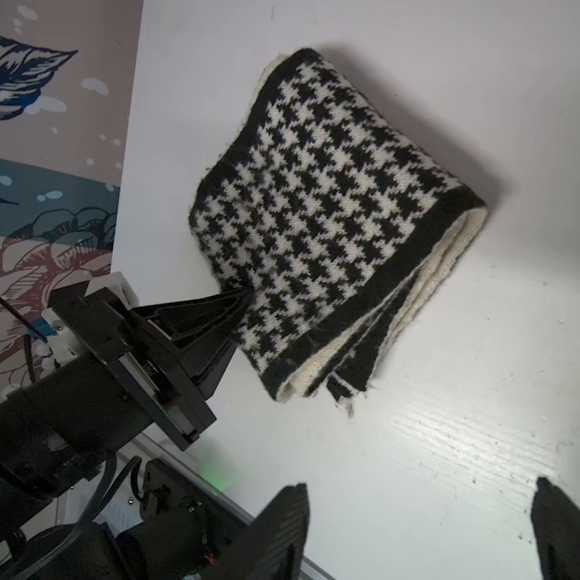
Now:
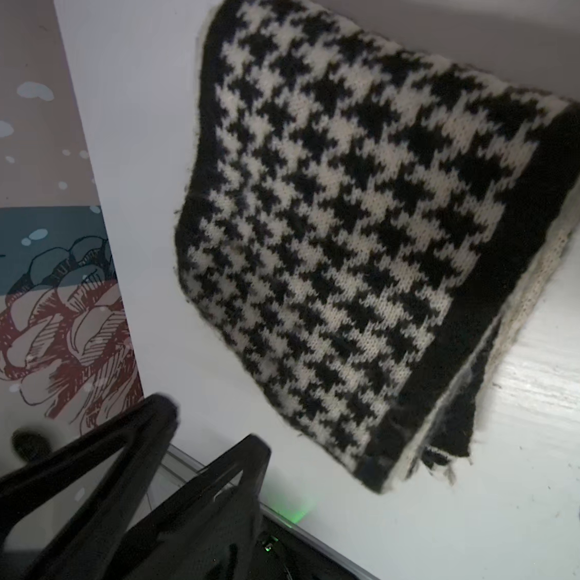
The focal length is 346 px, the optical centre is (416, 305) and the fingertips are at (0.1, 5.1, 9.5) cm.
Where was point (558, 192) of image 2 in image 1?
[442, 227]
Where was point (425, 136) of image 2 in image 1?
[384, 177]
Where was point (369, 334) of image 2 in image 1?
[317, 284]
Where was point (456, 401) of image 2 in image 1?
[363, 343]
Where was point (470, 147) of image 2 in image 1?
[405, 190]
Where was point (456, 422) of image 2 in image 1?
[360, 359]
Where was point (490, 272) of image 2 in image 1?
[399, 260]
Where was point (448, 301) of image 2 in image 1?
[372, 272]
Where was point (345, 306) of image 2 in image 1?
[309, 262]
